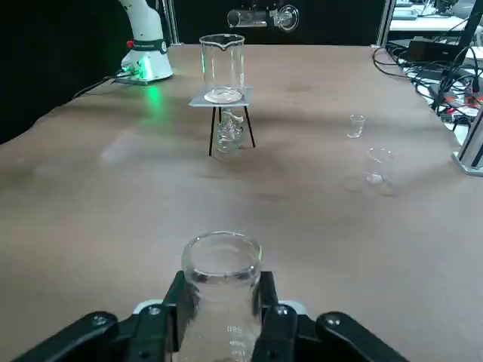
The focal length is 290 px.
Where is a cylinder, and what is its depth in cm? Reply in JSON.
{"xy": [222, 49], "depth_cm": 55.9}
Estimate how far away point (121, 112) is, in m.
0.922
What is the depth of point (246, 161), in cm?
67.2
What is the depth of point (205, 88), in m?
0.688
